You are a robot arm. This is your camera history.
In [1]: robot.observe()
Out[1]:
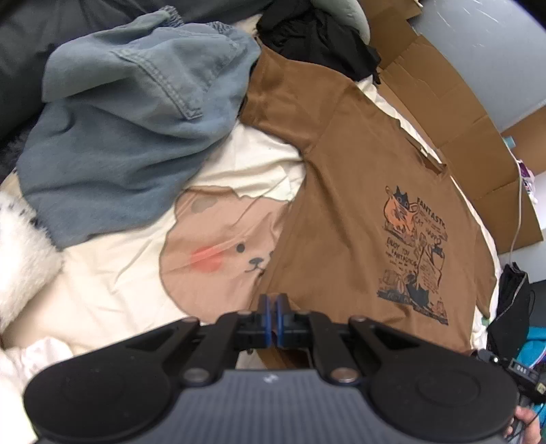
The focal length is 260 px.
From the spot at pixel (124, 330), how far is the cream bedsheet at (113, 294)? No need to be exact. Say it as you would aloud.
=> Four centimetres
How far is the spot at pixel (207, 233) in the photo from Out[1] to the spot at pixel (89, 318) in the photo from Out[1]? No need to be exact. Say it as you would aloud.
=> Sixteen centimetres
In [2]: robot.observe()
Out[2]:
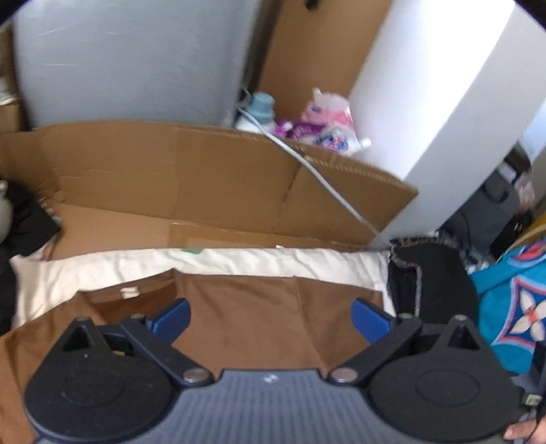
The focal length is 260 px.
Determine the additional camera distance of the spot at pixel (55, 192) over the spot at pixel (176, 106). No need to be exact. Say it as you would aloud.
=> Nine centimetres
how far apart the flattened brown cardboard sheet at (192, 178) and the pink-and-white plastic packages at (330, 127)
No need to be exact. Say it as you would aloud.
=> Twenty-five centimetres
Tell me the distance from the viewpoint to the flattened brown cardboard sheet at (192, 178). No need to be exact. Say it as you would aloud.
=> Forty-one centimetres
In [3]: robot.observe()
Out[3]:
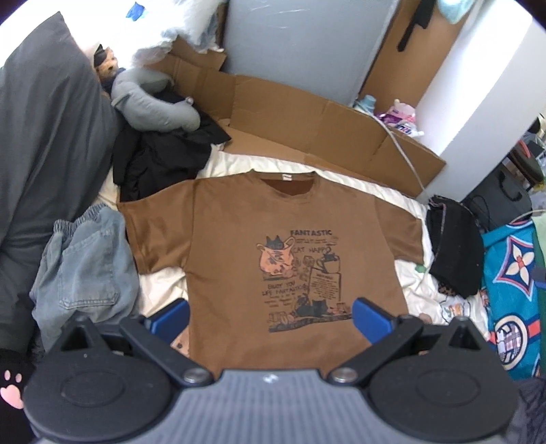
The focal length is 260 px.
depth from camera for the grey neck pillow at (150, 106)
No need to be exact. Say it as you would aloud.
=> Fifty centimetres
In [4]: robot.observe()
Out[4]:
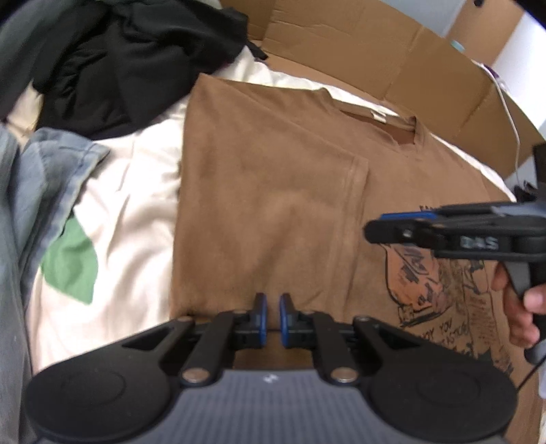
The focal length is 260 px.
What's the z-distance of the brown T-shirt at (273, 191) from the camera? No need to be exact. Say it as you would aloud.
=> Twenty centimetres
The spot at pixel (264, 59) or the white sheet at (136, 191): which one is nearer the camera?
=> The white sheet at (136, 191)
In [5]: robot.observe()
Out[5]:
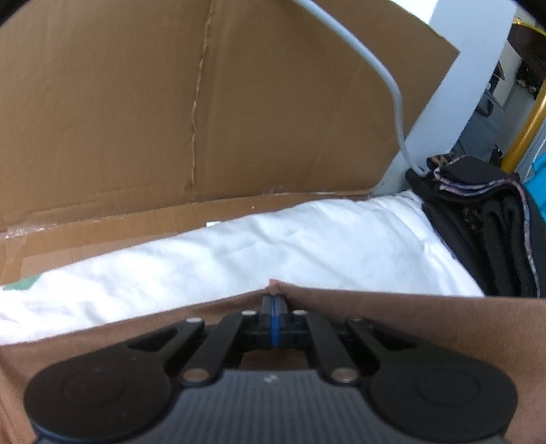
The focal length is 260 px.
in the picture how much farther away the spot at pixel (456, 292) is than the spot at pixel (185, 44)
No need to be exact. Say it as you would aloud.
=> Eight centimetres
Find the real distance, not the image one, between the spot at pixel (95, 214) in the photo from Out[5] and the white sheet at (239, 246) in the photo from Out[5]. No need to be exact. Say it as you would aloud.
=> Thirteen centimetres
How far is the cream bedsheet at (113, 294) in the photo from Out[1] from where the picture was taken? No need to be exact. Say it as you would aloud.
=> Twenty-one centimetres
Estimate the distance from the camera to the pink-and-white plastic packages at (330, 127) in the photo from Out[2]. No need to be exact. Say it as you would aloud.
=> Forty centimetres
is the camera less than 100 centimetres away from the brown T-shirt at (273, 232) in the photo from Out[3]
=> Yes
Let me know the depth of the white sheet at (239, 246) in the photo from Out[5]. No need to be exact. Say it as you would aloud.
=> Seventeen centimetres
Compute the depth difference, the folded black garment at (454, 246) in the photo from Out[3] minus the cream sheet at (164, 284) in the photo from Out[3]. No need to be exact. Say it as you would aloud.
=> Thirteen centimetres
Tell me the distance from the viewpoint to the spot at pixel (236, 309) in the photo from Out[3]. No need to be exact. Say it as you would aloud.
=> Fifty centimetres
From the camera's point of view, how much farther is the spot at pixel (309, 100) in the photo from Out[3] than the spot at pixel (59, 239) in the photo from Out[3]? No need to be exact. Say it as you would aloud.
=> Twenty-eight centimetres
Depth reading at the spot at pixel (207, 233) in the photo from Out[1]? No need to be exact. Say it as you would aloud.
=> Twenty-seven centimetres
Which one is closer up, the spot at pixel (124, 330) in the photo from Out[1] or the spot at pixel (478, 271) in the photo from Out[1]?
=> The spot at pixel (124, 330) in the photo from Out[1]
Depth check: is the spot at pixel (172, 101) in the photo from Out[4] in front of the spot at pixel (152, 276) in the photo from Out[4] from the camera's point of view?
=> No
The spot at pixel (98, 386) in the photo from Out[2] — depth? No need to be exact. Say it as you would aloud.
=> Four centimetres
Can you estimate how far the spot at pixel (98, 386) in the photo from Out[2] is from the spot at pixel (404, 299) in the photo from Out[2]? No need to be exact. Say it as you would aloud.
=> Forty-nine centimetres
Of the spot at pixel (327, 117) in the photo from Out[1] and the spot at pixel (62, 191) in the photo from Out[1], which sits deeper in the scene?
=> The spot at pixel (327, 117) in the photo from Out[1]
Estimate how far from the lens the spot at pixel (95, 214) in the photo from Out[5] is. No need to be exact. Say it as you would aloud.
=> Seventeen centimetres
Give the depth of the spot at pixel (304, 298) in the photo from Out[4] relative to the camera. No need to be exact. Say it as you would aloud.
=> Sixteen centimetres
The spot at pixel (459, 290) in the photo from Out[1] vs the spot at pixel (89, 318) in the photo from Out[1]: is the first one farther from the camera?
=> Yes
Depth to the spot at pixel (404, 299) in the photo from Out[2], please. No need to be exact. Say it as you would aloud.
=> Forty-two centimetres
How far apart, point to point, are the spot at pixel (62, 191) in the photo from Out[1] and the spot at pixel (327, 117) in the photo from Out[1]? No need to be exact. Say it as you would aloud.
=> Forty centimetres
